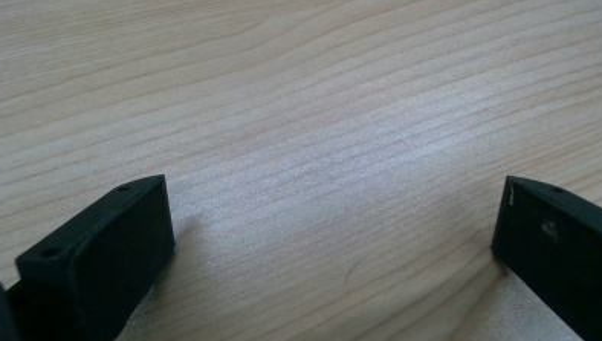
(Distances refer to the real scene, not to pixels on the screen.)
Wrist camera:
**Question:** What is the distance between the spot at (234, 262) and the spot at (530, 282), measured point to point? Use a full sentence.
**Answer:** The spot at (234, 262) and the spot at (530, 282) sit about 7.4 cm from each other.

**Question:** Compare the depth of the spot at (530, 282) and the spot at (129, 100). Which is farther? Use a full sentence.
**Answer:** Seen from the camera, of the spot at (530, 282) and the spot at (129, 100) the further one is the spot at (129, 100).

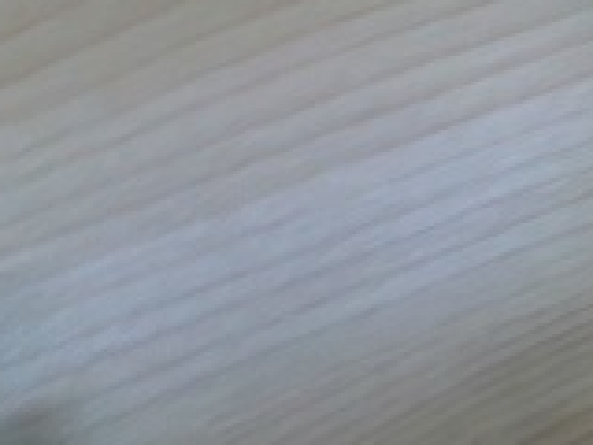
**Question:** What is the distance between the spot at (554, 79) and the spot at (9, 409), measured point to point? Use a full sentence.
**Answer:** The spot at (554, 79) and the spot at (9, 409) sit about 10.1 cm from each other.

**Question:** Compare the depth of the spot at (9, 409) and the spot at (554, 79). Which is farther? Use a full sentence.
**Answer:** Seen from the camera, of the spot at (9, 409) and the spot at (554, 79) the further one is the spot at (554, 79).

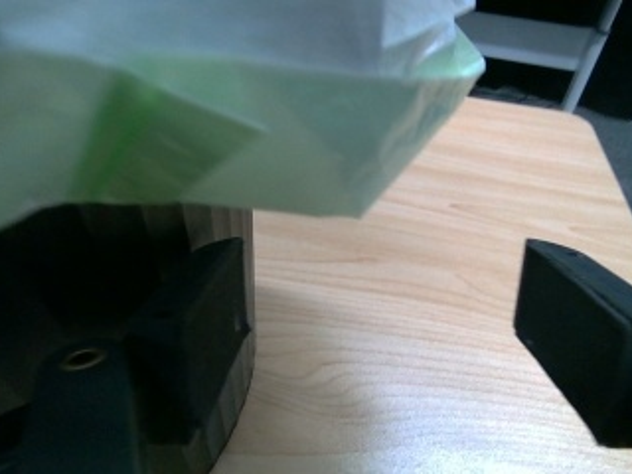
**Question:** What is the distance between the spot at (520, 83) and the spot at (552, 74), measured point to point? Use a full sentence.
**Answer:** The spot at (520, 83) and the spot at (552, 74) sit about 12.7 cm from each other.

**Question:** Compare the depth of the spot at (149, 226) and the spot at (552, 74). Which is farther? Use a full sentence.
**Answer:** Seen from the camera, of the spot at (149, 226) and the spot at (552, 74) the further one is the spot at (552, 74).

